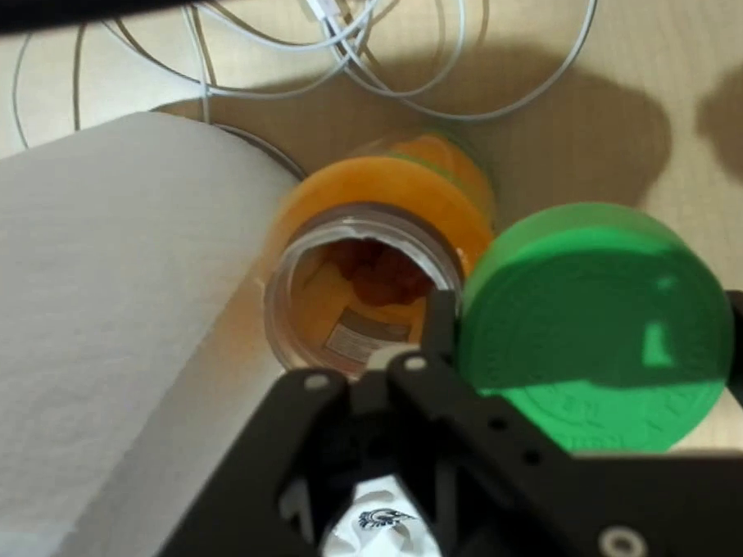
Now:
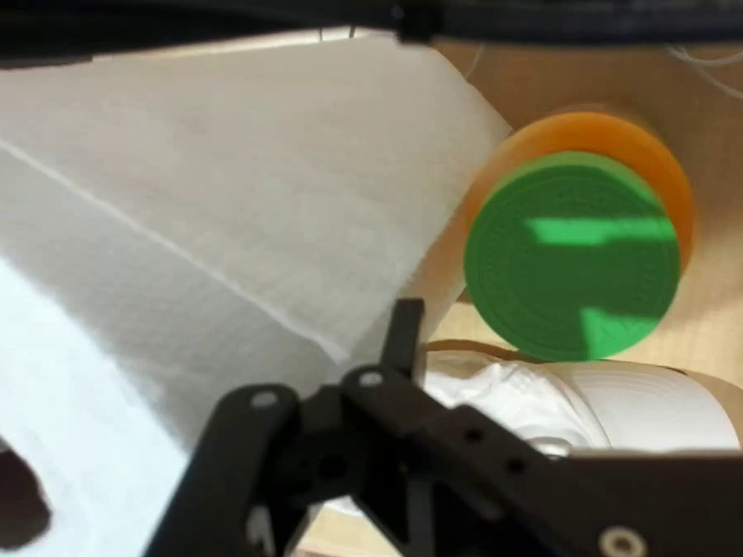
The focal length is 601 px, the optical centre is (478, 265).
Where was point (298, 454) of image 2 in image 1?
on the gripper
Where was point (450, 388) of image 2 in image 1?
hidden
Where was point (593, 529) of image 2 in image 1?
on the gripper
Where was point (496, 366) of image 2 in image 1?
hidden
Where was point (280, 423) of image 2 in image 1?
on the gripper
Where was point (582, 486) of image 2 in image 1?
on the gripper
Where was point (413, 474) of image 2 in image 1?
on the gripper
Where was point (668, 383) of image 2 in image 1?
hidden
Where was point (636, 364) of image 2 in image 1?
hidden
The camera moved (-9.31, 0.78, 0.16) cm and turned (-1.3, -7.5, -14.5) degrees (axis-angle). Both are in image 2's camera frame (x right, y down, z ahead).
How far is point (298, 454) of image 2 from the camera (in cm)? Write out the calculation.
In image 1: it moves with the camera, so can't triangulate
Depth ≈ 11.0 cm
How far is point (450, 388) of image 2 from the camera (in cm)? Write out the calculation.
In image 1: hidden, so can't triangulate
Depth ≈ 39.4 cm
